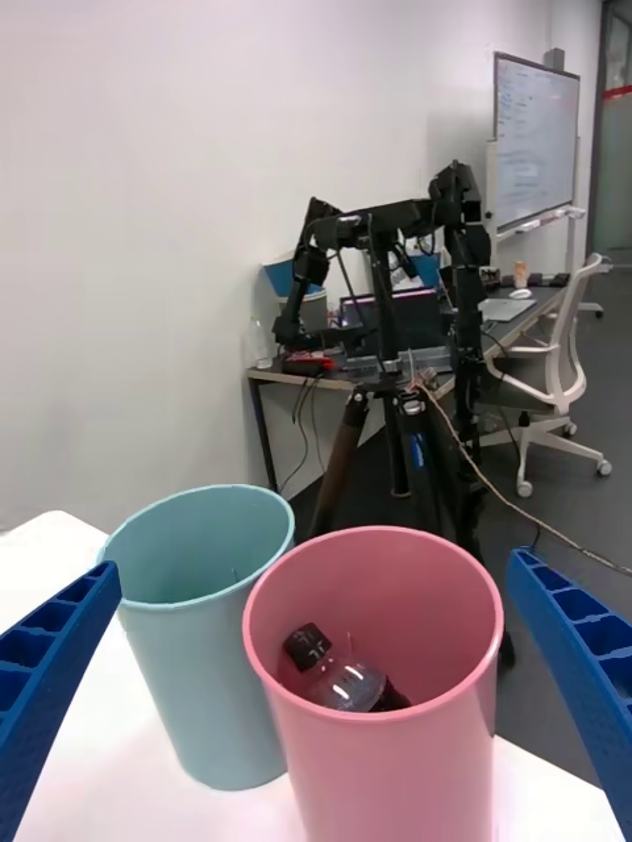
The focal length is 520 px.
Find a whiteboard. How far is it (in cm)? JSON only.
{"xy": [535, 138], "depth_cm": 334.1}
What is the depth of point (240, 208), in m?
1.876
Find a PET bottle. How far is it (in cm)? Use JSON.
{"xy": [339, 675], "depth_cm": 39.1}
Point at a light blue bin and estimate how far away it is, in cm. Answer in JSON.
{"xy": [198, 619], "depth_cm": 36.5}
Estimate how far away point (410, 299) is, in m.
1.902
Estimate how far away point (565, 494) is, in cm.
218.0
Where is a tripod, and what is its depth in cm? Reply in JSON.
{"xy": [395, 408], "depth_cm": 88.6}
